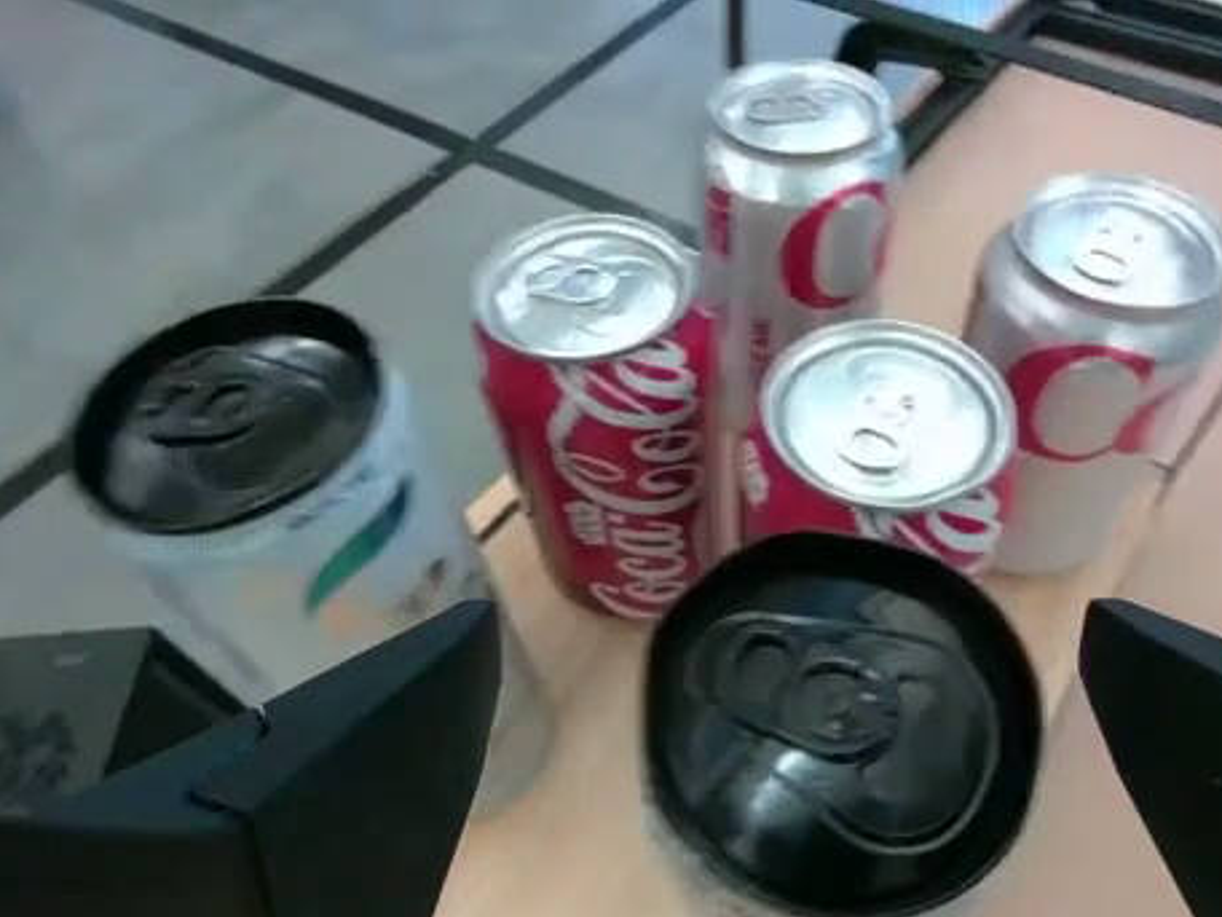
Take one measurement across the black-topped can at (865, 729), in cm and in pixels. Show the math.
Actual size: about 5.3 cm
Opposite edges: (647, 729), (1035, 729)
Apparent size = 1035 - 647 = 388 px
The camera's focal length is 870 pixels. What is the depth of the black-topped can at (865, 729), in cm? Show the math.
Distance from the camera = focal length * actual size / apparent size = 870 * 5.3 / 388 = 11.9 cm
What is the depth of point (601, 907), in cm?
24.0
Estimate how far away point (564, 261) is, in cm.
22.9
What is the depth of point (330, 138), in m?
2.04
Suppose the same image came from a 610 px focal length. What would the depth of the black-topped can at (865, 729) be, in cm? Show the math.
Distance from the camera = focal length * actual size / apparent size = 610 * 5.3 / 388 = 8.3 cm
